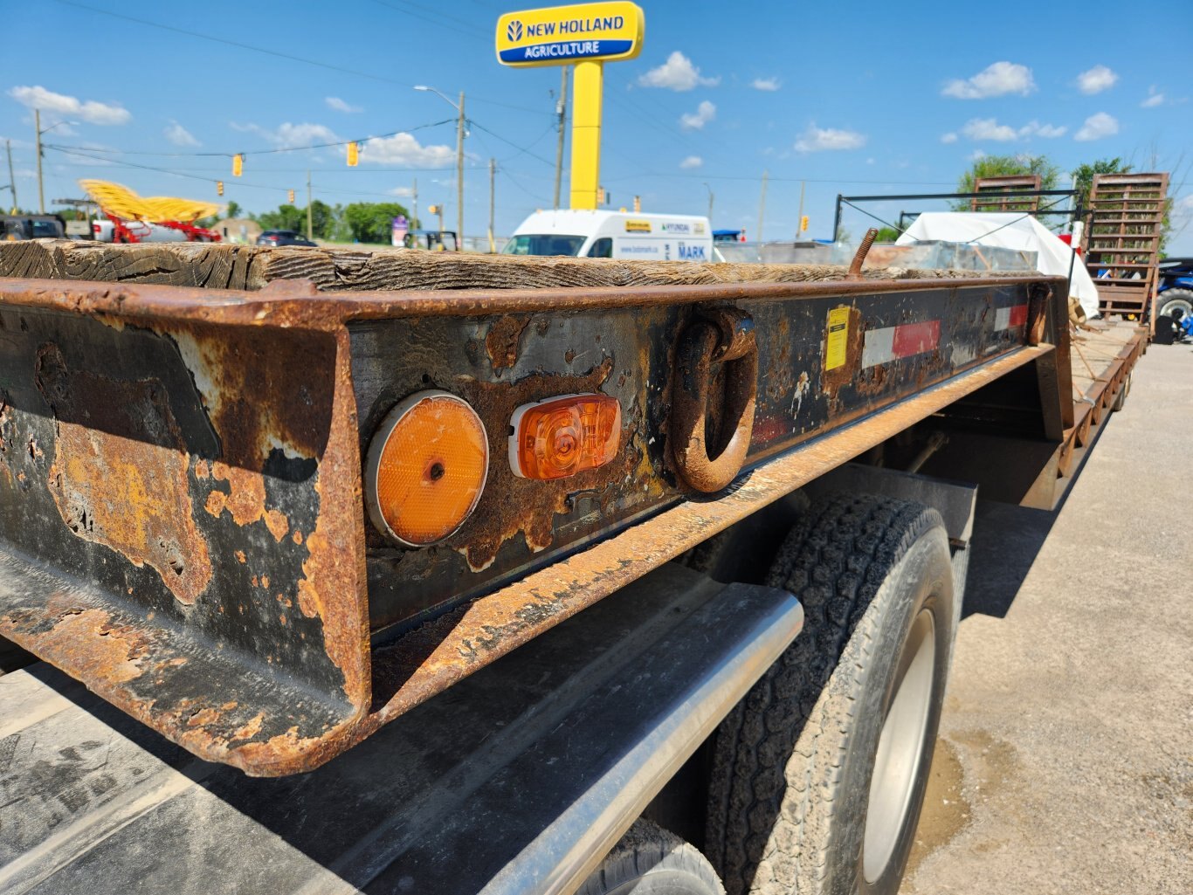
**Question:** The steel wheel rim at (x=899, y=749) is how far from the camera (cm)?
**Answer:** 219.0

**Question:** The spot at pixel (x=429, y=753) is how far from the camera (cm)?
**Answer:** 124.8

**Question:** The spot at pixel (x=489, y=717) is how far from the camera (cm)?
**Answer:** 129.3

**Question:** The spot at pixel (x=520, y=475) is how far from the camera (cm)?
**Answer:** 113.4

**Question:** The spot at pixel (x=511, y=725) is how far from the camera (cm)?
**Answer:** 127.7

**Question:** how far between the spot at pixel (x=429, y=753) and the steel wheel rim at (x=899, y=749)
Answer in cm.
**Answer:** 126.4

